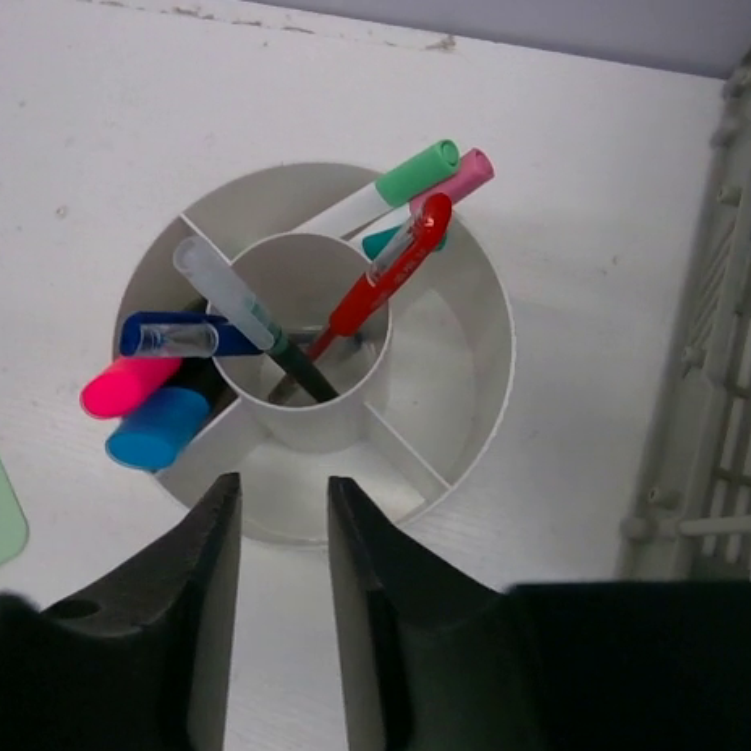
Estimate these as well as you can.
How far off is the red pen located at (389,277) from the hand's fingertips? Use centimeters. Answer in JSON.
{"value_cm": 7.7}
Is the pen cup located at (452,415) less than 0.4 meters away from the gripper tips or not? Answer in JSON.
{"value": true}
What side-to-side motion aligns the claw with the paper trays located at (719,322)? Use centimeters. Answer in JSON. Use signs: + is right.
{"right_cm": 18.4}
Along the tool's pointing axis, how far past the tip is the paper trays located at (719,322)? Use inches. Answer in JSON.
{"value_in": 4.6}
